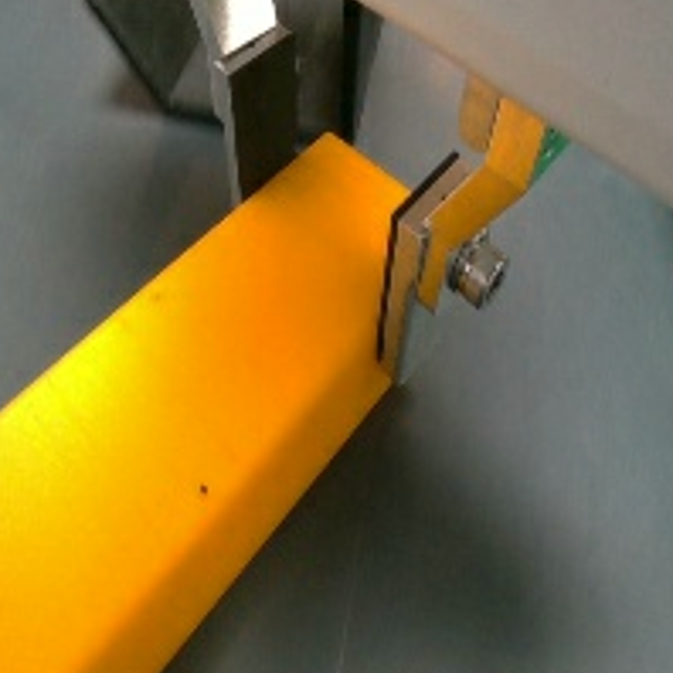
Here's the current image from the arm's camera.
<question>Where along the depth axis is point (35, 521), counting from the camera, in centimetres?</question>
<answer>Roughly 9.4 cm.</answer>
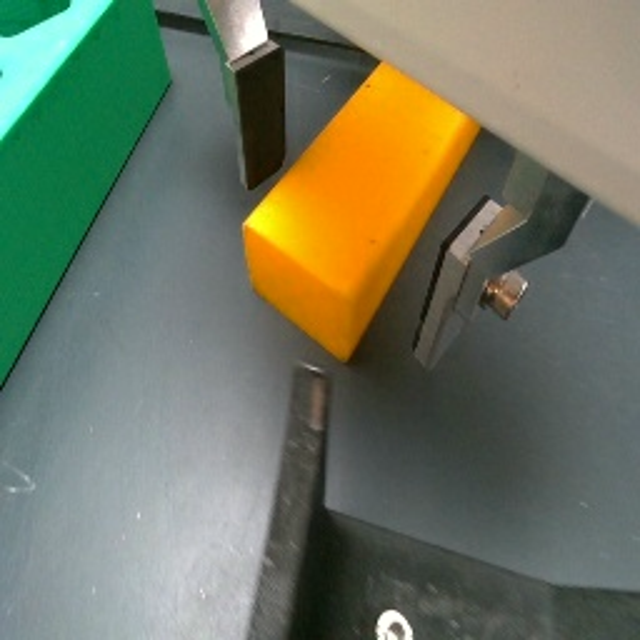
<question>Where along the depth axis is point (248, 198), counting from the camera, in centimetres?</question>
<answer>Roughly 19.7 cm.</answer>
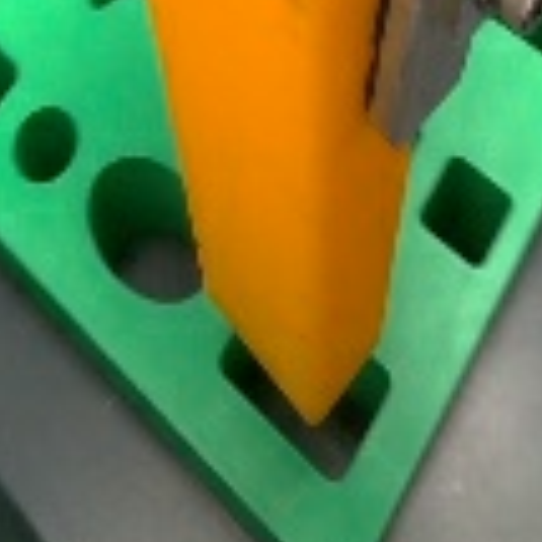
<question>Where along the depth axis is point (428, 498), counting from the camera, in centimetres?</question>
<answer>Roughly 31.4 cm.</answer>
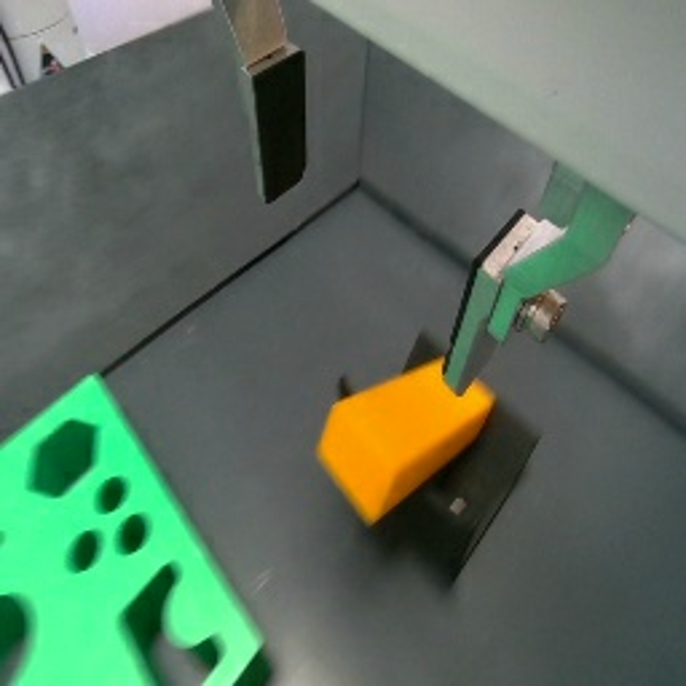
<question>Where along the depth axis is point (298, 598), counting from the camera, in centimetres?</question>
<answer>Roughly 30.7 cm.</answer>
